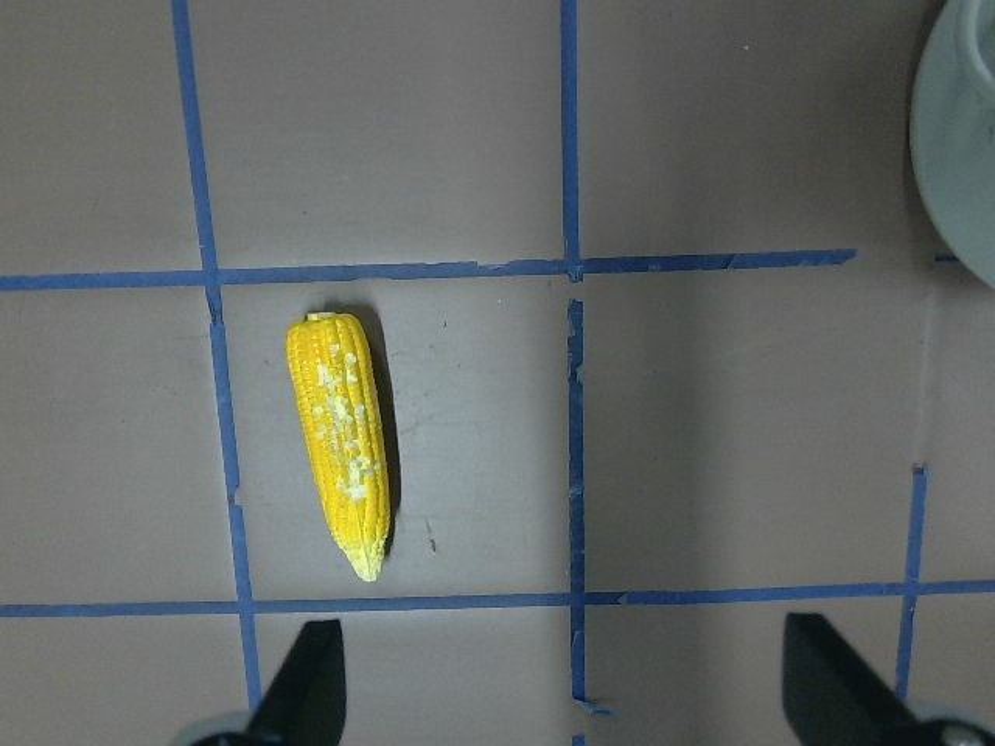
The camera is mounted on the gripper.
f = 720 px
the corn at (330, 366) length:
186 mm.
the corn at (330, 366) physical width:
49 mm.
